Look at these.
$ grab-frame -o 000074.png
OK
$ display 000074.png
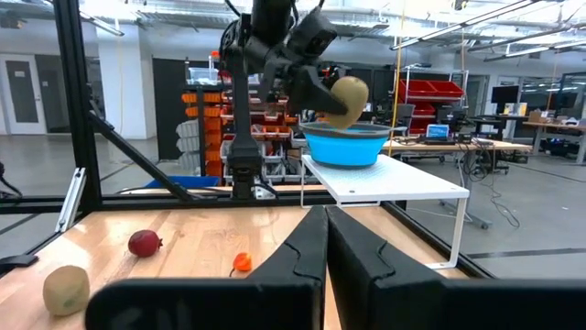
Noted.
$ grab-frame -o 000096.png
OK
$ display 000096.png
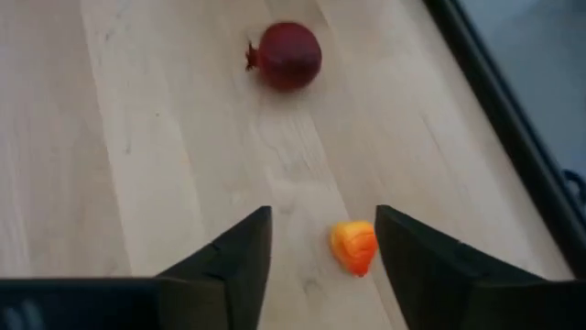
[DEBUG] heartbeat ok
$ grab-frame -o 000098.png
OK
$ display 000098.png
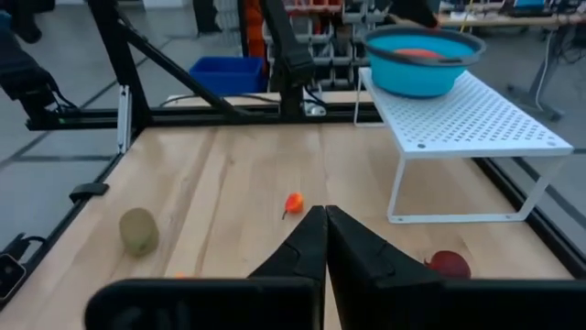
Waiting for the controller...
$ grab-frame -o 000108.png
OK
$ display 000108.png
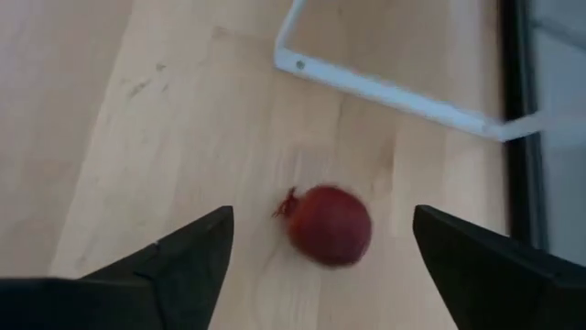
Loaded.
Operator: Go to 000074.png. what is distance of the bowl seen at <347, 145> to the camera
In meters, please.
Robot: 0.56
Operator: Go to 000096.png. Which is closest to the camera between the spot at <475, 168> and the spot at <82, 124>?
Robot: spot at <82, 124>
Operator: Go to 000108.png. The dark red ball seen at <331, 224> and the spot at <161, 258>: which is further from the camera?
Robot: dark red ball seen at <331, 224>
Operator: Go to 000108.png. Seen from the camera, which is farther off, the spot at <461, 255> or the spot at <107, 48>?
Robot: spot at <107, 48>
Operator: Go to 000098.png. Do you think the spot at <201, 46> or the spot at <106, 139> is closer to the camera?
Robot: spot at <106, 139>
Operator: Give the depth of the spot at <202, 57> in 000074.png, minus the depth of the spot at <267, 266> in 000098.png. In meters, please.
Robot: 4.79
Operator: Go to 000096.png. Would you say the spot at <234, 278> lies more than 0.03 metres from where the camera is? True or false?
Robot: true
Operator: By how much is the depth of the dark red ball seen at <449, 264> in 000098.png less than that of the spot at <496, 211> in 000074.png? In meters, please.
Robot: 2.69
